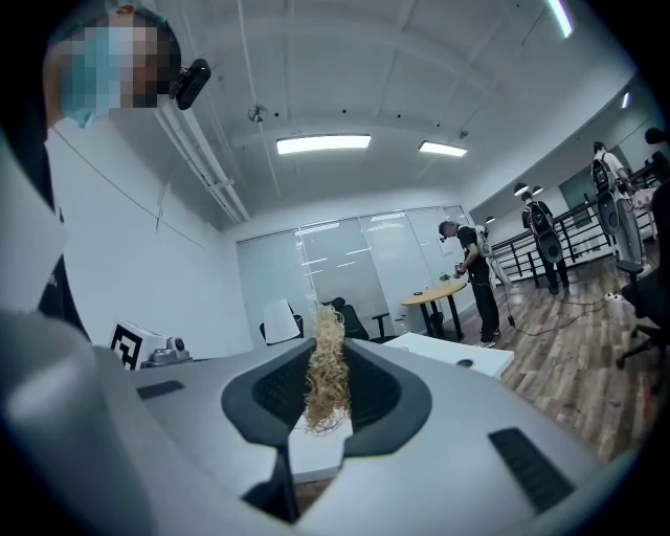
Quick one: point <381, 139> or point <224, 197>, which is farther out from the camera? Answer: Point <381, 139>.
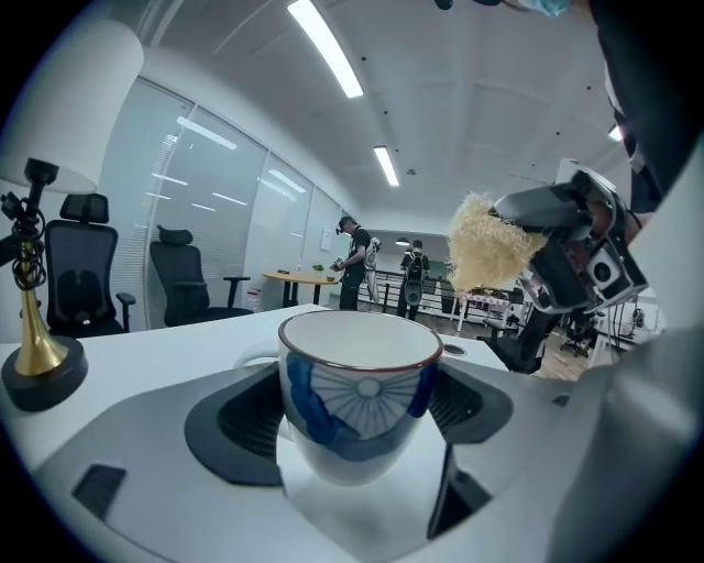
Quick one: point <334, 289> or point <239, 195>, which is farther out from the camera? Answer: Point <334, 289>.
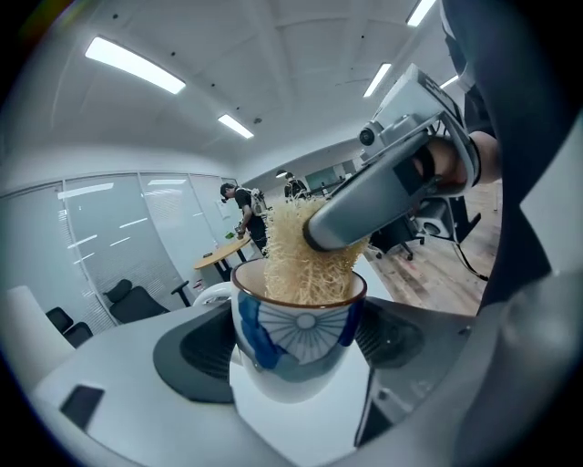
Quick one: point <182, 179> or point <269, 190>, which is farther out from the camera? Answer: Point <269, 190>.
